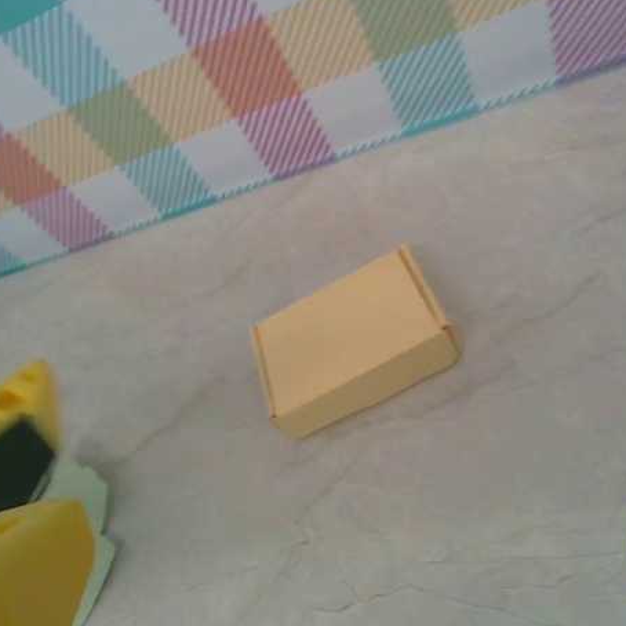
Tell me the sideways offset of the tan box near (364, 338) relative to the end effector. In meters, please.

right 0.008

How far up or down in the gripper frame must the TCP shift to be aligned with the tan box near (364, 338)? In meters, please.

down 0.125

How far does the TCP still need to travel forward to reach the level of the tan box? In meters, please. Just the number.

0.302

